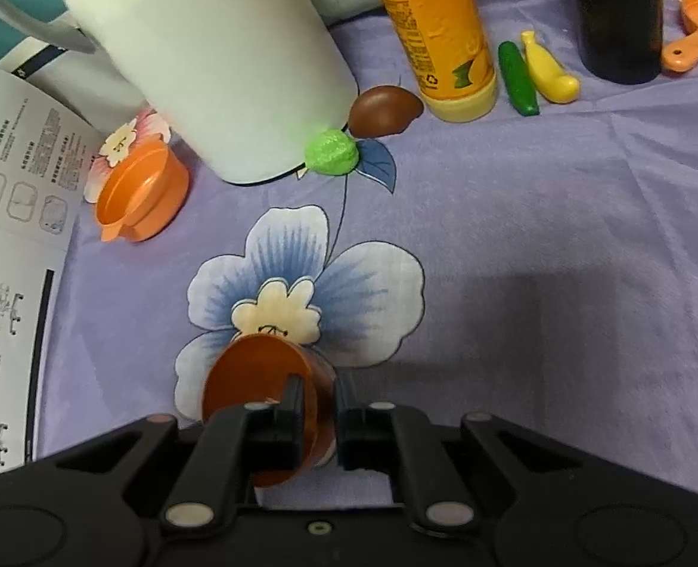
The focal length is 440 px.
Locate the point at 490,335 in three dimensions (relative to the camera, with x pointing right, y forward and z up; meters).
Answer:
(0.071, 0.211, -0.026)

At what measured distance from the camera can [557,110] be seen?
24.7 centimetres

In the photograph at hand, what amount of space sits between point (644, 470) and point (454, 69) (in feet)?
0.773

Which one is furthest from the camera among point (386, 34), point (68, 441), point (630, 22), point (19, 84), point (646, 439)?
point (19, 84)

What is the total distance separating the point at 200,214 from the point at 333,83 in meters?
0.148

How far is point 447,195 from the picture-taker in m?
0.256

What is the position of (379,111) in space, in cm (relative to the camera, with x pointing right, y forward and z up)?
(2.2, 28.5, 11.7)

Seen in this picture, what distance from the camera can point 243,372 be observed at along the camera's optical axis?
0.176 metres

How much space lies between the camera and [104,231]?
0.332 metres

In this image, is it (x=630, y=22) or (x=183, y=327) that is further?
(x=183, y=327)

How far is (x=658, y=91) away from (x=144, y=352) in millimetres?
407

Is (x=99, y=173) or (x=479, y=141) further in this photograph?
(x=99, y=173)

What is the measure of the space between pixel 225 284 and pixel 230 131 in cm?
10.7

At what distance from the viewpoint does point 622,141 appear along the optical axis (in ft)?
0.722

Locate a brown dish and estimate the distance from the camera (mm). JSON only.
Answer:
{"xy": [254, 386], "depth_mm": 177}

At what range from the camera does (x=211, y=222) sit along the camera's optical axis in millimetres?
333

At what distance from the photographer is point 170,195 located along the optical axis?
0.341 meters

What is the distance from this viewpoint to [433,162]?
0.271 metres
